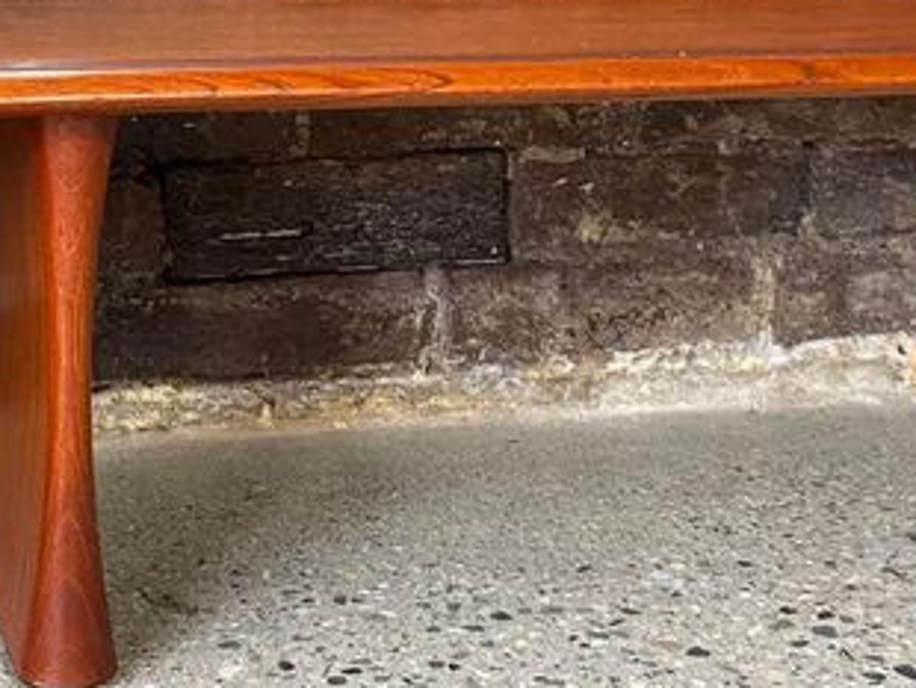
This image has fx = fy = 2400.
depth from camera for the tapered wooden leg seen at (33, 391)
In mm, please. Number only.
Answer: 979
